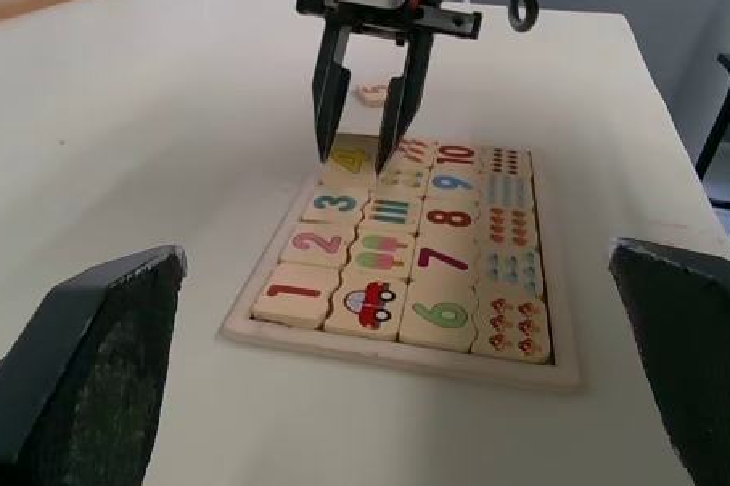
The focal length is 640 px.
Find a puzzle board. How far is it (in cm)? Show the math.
Position in the image: (426, 266)
Endpoints: (275, 235), (561, 273)
Span in pixels = √((561 - 275)² + (273 - 235)²) = 289 px
True span ≈ 12.9 cm
Distance from the camera = focal length · true span / span in pixels = 640 · 12.9 / 289 = 28.6 cm
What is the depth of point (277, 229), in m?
0.30
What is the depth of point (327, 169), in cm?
35.2
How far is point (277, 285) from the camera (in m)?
0.26
